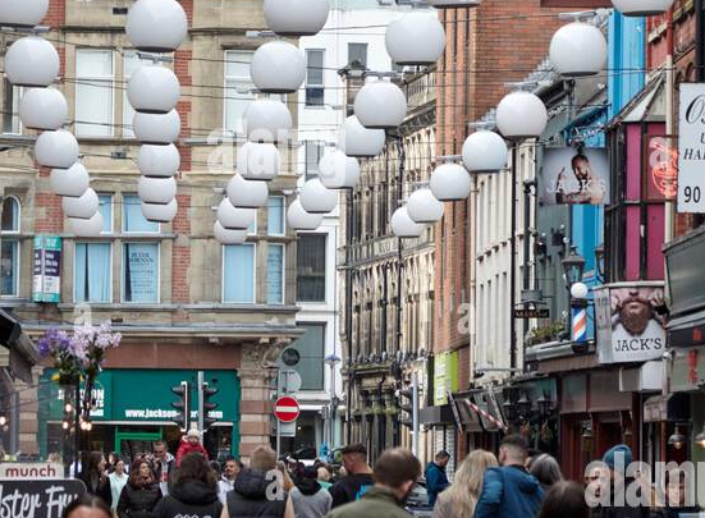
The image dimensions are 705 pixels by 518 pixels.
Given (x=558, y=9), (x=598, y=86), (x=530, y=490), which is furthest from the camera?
(x=558, y=9)

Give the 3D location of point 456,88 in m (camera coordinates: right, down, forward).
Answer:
(2.72, -4.47, 76.35)

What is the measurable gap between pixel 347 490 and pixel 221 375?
163 ft

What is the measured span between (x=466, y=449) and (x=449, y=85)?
33.1 feet

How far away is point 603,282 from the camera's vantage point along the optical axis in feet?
172

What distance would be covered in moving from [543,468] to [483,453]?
0.78 m

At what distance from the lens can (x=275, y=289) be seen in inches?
3026

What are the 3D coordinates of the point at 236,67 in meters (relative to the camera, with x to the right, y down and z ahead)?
(-3.03, -5.00, 75.63)

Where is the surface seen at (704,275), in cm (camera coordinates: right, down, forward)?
(488, 23, 4046)

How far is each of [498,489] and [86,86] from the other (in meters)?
58.5

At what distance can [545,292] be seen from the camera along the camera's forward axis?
63.1 m

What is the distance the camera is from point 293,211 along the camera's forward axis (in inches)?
1866

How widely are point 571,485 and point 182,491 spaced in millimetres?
7176

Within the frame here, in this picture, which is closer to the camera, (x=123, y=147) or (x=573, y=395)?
(x=573, y=395)

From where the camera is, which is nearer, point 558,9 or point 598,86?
point 598,86

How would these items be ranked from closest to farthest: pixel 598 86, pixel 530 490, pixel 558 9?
pixel 530 490, pixel 598 86, pixel 558 9

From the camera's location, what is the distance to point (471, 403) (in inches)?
2799

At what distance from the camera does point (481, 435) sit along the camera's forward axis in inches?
2894

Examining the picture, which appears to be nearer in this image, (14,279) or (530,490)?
(530,490)

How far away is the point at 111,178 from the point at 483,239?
33.6 feet

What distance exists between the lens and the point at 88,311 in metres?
73.4

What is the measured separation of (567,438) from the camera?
6092 centimetres

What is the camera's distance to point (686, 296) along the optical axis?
42656mm
